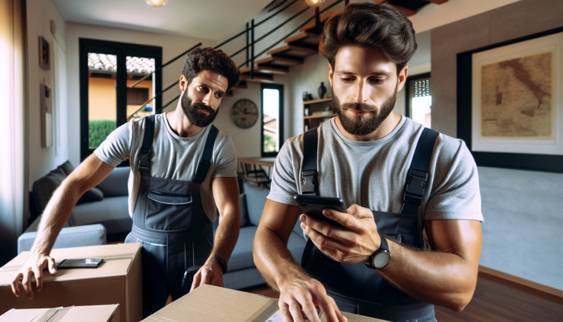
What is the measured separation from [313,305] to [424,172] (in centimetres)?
50

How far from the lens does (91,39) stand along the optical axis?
6.13 m

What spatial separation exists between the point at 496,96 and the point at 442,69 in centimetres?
64

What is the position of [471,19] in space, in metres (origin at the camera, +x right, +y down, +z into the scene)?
(1.86, -1.40, 3.37)

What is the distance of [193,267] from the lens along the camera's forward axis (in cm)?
121

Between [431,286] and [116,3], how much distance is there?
5.69m

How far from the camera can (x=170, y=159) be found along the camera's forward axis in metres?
1.60

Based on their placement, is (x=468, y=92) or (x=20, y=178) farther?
(x=468, y=92)

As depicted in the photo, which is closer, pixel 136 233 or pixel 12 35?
pixel 136 233

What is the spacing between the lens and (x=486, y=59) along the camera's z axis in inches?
128

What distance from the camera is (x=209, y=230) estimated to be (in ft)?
5.62

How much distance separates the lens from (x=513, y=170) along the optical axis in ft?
10.3

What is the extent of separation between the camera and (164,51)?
6791mm

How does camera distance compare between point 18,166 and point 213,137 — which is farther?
point 18,166

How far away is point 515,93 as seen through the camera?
3.06 m

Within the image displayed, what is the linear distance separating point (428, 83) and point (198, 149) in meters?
4.62

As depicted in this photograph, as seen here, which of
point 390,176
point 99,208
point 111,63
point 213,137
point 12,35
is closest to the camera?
point 390,176

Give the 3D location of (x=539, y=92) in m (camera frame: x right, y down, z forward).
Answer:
(2.16, -0.58, 2.91)

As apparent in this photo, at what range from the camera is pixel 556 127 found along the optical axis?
9.23ft

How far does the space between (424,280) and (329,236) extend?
0.32m

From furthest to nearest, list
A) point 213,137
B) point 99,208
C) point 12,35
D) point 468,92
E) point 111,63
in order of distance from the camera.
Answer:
point 111,63
point 99,208
point 468,92
point 12,35
point 213,137

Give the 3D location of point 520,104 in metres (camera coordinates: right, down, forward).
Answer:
(2.09, -0.50, 3.03)

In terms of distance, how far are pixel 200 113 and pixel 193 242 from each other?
616mm
